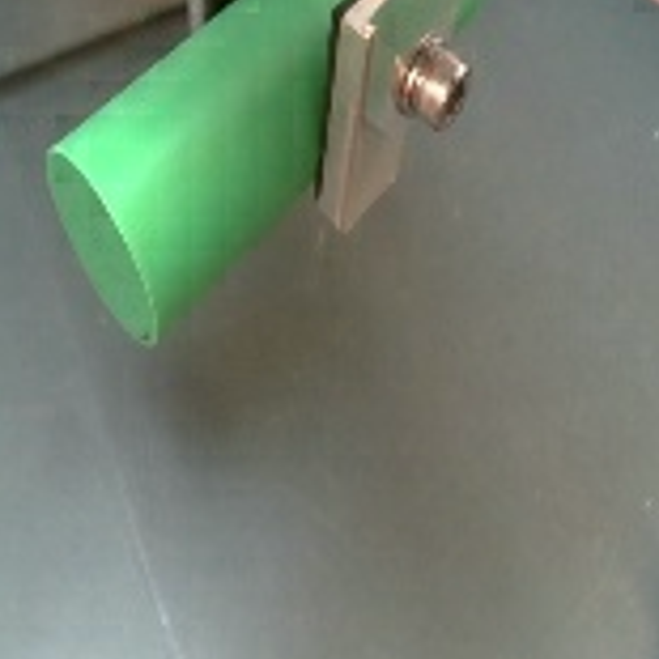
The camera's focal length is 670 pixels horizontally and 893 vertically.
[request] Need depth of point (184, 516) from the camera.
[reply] 165 mm.
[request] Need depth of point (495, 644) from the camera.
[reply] 162 mm.
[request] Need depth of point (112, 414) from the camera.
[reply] 174 mm.
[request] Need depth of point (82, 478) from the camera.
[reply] 166 mm.
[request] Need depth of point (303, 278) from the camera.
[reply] 197 mm.
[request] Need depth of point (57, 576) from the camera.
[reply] 156 mm.
